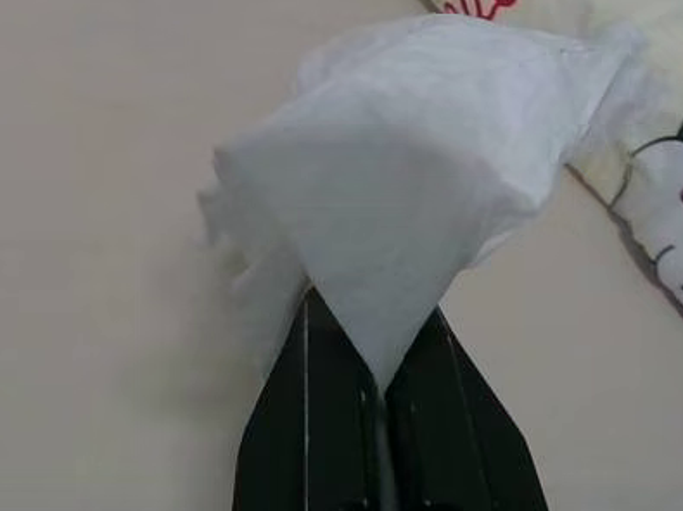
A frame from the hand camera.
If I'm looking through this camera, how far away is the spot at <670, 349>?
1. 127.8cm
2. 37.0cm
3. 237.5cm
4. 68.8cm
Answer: 2.
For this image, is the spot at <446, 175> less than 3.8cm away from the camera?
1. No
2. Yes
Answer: 1.
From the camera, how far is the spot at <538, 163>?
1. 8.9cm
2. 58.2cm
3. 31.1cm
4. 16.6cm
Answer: 1.
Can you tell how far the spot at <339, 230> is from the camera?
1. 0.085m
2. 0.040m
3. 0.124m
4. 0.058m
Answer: 1.
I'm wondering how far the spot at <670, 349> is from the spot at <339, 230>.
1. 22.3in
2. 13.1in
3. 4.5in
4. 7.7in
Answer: 2.
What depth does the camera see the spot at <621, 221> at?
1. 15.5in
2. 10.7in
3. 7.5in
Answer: 1.
